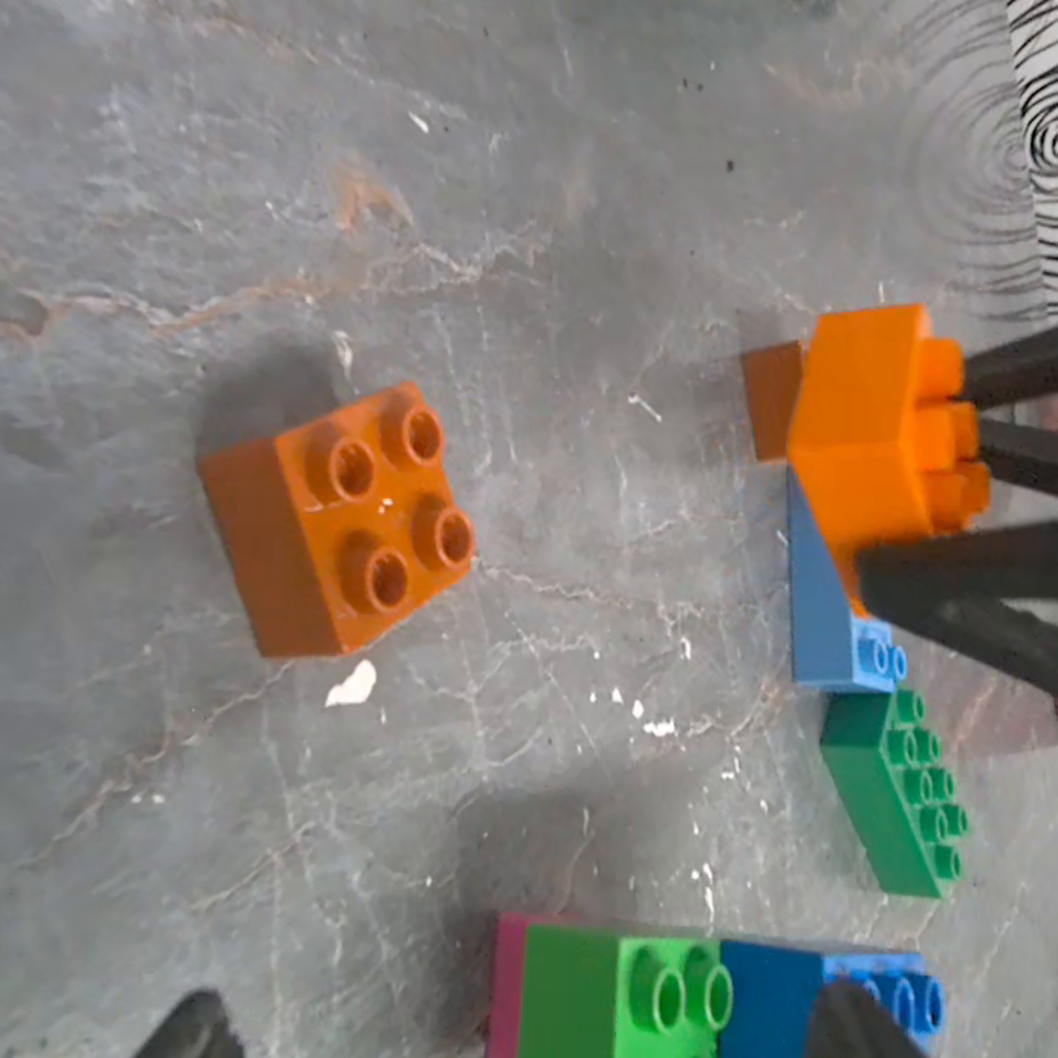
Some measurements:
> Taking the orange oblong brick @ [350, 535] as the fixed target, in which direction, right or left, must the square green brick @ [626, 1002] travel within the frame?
left
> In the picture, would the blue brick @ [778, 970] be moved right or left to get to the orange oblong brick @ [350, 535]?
left
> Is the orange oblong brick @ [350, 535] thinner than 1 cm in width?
nope
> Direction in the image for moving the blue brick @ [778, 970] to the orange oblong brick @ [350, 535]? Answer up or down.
up
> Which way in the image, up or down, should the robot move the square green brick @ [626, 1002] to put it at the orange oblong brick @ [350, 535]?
up
